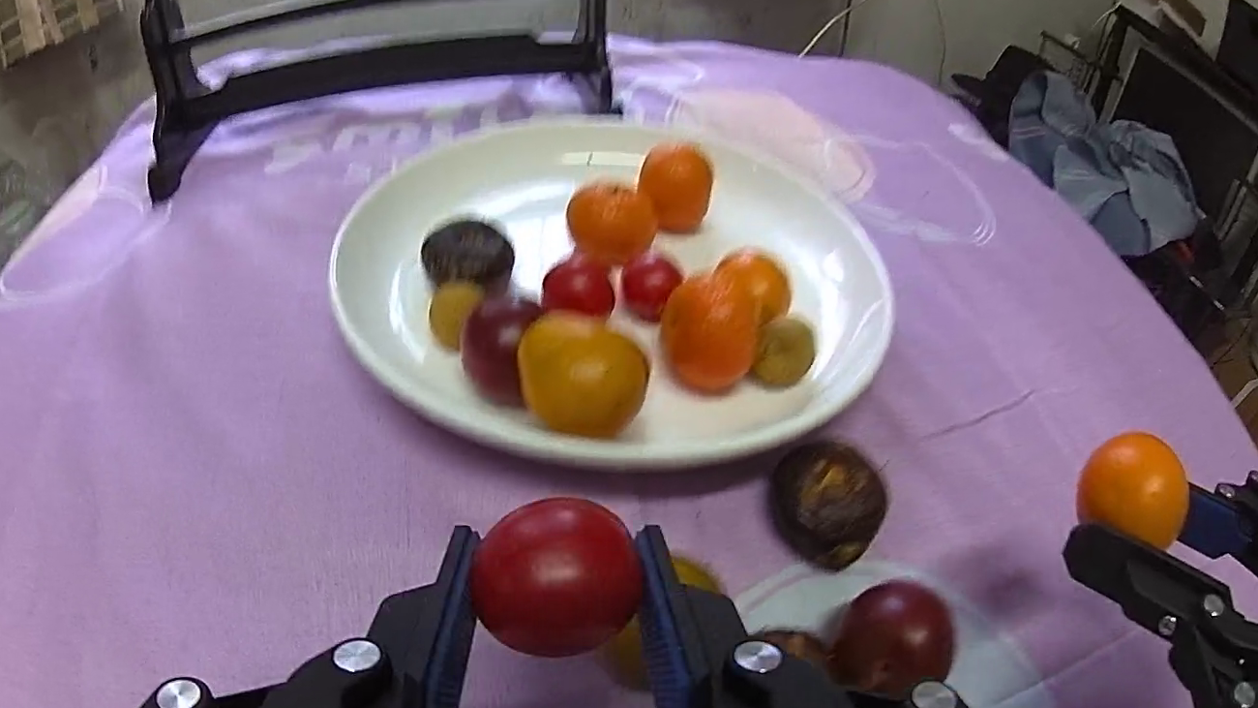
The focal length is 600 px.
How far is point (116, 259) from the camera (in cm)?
29.6
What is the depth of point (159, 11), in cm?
30.5
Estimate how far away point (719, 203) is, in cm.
32.5
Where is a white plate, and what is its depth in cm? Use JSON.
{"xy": [517, 178], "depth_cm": 33.0}
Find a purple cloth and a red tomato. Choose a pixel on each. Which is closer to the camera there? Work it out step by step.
Purple cloth: pixel (152, 471), depth ≈ 20.2 cm
Red tomato: pixel (554, 584), depth ≈ 10.1 cm
Comparison: 10.1 < 20.2
Answer: red tomato
